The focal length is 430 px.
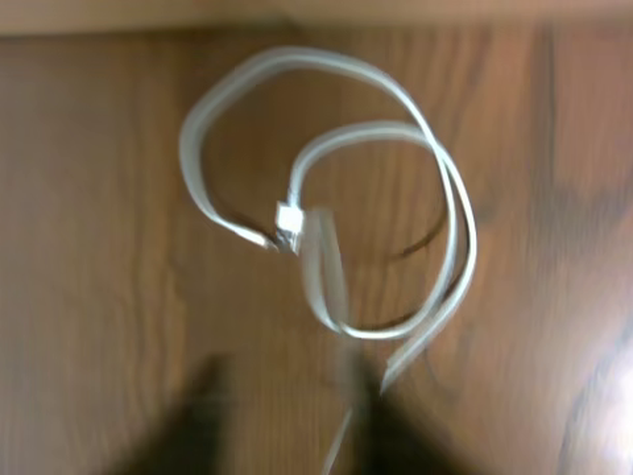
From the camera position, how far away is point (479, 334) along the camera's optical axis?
23.0cm

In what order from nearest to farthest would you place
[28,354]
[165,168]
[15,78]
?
1. [165,168]
2. [15,78]
3. [28,354]

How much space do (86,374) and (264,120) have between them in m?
0.26

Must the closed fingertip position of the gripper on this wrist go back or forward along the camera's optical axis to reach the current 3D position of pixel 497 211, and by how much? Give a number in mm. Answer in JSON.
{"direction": "forward", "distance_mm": 124}

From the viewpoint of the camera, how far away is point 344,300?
0.830 feet

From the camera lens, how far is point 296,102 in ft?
0.80

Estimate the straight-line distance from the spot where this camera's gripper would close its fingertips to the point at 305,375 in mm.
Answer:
183

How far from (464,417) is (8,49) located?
42.2cm

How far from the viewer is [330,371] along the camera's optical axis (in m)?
0.26

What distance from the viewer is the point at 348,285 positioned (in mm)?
251

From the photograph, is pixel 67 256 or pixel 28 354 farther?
pixel 28 354

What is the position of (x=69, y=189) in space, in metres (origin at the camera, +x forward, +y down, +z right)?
(0.319, -0.038, -0.196)

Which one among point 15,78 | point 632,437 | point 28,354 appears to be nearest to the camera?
point 632,437

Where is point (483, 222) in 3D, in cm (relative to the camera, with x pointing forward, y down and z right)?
(22.1, -0.8, 8.2)

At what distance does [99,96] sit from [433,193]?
24.1 cm

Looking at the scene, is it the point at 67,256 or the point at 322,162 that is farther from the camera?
the point at 67,256

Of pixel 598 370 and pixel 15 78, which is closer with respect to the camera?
pixel 598 370

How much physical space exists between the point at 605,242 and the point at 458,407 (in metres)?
0.11

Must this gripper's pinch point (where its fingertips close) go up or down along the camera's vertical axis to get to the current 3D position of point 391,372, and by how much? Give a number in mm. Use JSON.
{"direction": "down", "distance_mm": 43}

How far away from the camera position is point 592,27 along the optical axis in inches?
7.65

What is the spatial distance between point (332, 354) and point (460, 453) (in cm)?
8.6

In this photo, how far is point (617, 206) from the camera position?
202 mm

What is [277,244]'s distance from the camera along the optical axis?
26.2 cm

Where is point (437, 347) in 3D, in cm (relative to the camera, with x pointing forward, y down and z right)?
(23.8, 5.9, 6.4)

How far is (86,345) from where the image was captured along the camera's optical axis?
339 millimetres

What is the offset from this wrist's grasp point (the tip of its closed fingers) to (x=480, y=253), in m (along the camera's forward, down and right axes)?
(0.129, -0.026, 0.091)

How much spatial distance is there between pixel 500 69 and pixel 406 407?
0.18m
